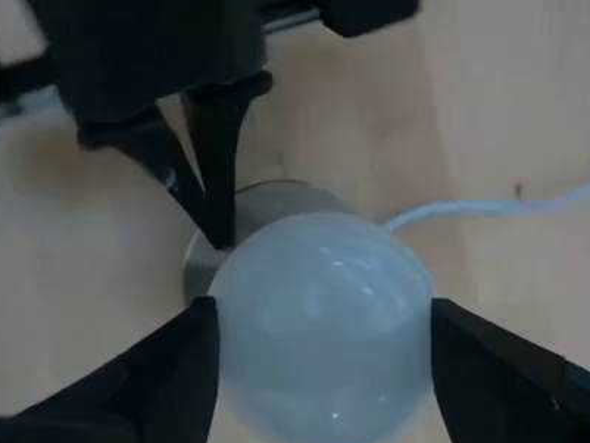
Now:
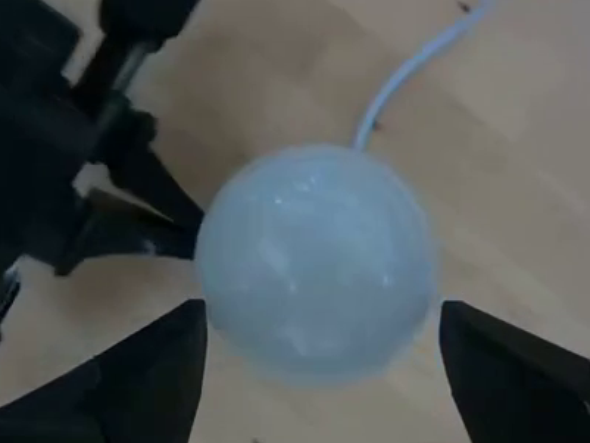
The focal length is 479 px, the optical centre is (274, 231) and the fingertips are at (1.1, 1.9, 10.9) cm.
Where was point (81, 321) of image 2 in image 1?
[25, 198]
